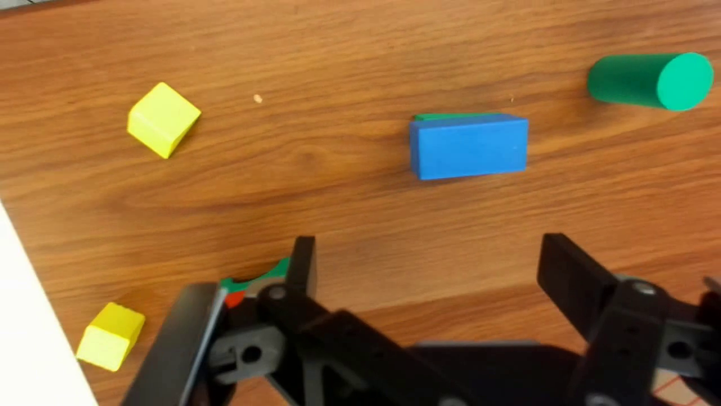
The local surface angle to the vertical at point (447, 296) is 90 degrees.
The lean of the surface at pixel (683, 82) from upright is 82 degrees.
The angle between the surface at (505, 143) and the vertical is 89 degrees.
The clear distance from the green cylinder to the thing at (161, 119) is 0.261 m.
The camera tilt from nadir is 18 degrees.
